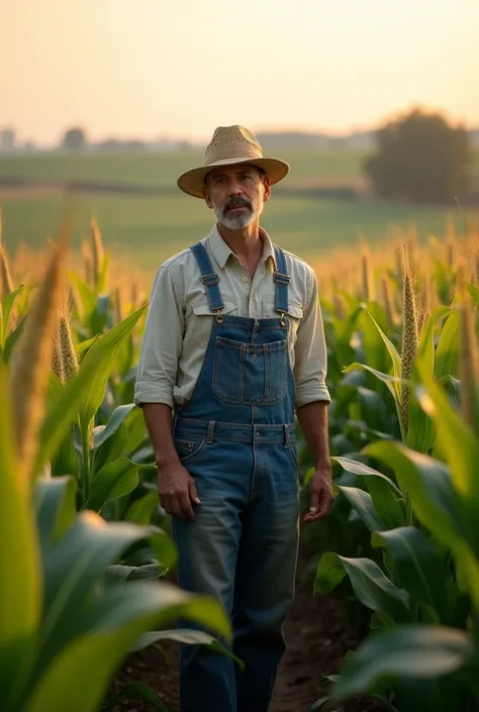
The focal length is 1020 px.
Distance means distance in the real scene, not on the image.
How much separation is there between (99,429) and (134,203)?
42.9 m

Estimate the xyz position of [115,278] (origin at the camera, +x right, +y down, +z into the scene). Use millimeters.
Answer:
(-1169, -735, 9641)

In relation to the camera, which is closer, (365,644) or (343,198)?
(365,644)

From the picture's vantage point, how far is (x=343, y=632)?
19.1 feet

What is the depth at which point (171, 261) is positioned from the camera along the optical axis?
3977 mm

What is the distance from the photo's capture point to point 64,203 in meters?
2.00

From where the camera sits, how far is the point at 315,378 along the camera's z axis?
4.25 m

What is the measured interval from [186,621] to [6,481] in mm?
1918

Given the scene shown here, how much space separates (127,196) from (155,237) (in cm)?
1087

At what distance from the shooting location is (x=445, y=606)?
309cm

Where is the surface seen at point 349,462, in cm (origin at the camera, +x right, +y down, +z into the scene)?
(43, 41, 399)

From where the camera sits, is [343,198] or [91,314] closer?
[91,314]

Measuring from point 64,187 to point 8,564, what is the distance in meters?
0.80

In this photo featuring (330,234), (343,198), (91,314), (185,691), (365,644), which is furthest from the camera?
(343,198)

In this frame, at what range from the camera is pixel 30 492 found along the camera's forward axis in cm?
244

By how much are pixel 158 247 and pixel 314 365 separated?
100ft

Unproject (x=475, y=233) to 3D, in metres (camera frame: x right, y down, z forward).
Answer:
(1.08, -0.56, 4.67)

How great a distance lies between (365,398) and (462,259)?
103 inches

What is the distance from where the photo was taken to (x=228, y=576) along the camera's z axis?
3.84 metres

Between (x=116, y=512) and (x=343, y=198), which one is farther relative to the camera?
(x=343, y=198)

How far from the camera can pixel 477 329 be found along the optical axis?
4.43m

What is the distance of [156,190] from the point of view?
164 feet

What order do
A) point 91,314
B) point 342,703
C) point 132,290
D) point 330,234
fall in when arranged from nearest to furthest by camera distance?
point 342,703 < point 91,314 < point 132,290 < point 330,234
